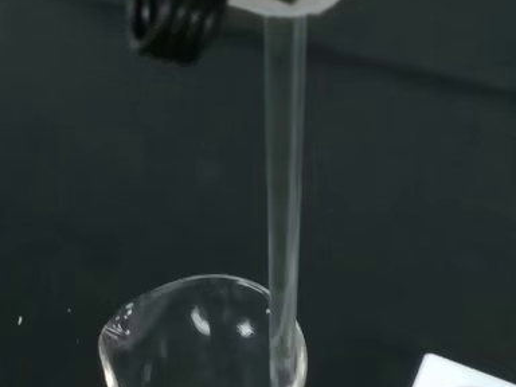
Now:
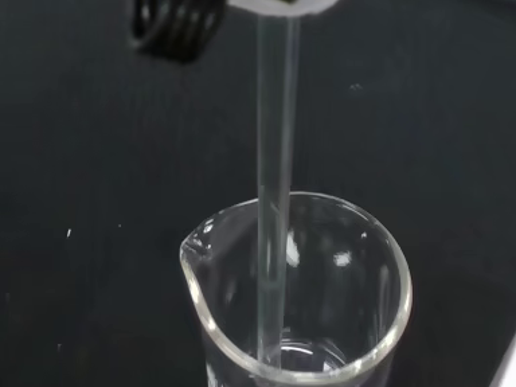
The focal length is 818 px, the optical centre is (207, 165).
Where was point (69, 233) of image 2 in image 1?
[21, 320]
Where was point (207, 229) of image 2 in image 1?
[127, 314]
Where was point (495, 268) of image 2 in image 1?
[419, 326]
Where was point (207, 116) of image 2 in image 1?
[151, 197]
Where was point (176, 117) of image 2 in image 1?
[122, 200]
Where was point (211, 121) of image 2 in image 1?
[155, 202]
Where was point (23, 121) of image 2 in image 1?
out of view
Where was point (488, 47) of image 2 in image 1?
[411, 114]
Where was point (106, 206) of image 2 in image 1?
[57, 291]
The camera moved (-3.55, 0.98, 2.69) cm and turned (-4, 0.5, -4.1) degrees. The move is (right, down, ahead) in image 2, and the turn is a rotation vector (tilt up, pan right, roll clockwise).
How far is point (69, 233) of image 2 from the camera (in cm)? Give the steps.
In image 1: (21, 320)
Lens distortion: small
Without the rotation = (21, 320) rotated by (4, -0.5, 4.1) degrees = (7, 248)
Shift in x = 7 - 69 = -62 px
Pixels from centre = 7 - 207 = -200 px
Depth = (focal length × move right - pixels from centre × move ahead) / shift = (818 × (-3.55) - (-200) × 2.69) / (-62) = (-2903.9 - (-538)) / (-62) = -2365.9 / (-62) = 38.2 cm
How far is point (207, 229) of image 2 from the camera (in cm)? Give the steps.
In image 1: (127, 314)
Lens distortion: small
Without the rotation = (127, 314) rotated by (4, -0.5, 4.1) degrees = (112, 250)
Shift in x = 112 - 207 = -95 px
Pixels from centre = 112 - 207 = -95 px
Depth = (focal length × move right - pixels from centre × move ahead) / shift = (818 × (-3.55) - (-95) × 2.69) / (-95) = (-2903.9 - (-255.55)) / (-95) = -2648.35 / (-95) = 27.9 cm
